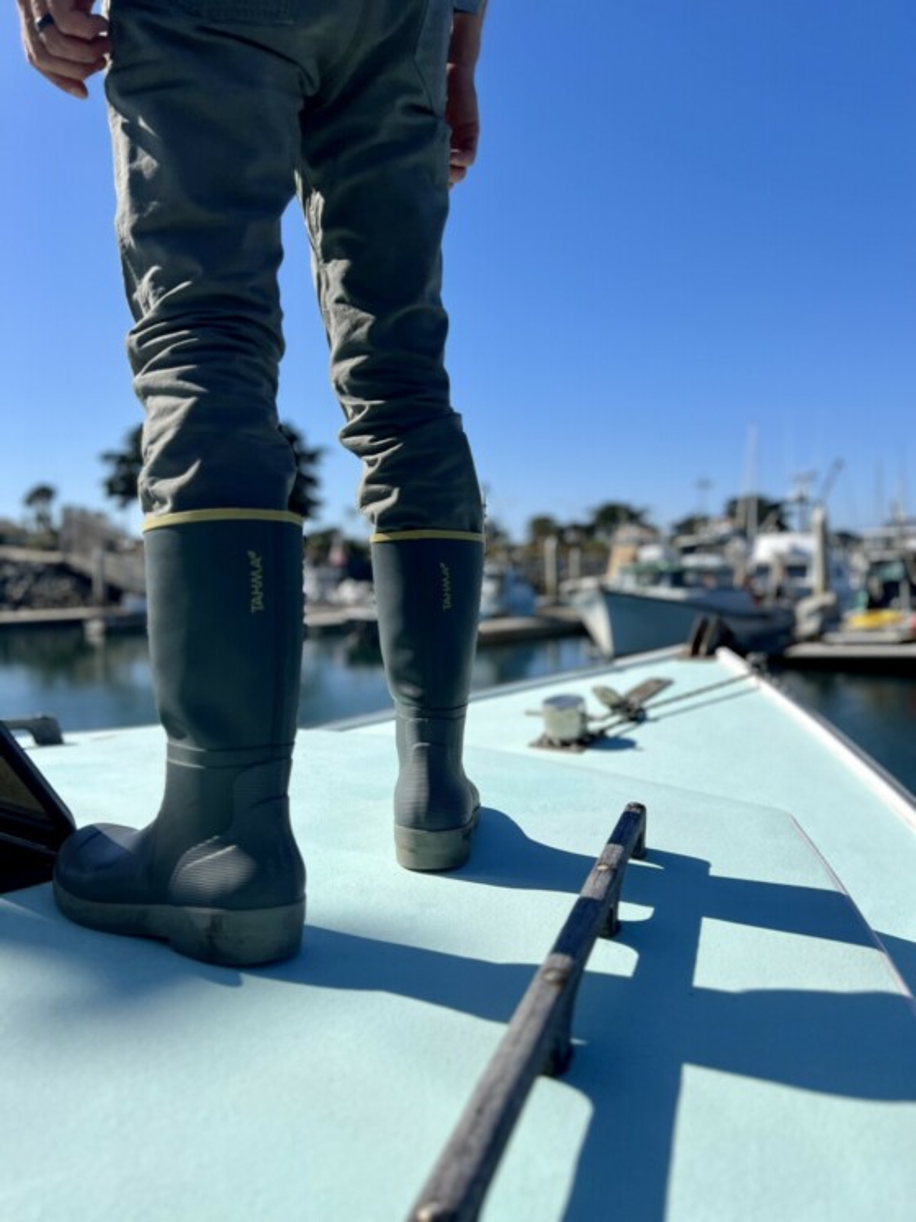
In the real world, the longest dimension of the rubber boot at x=211, y=751 is about 15.5 inches.
In reality, the rubber boot at x=211, y=751 is 4.3 inches wide.
Measured from the camera, the rubber boot at x=211, y=751 is 37.8 inches away.
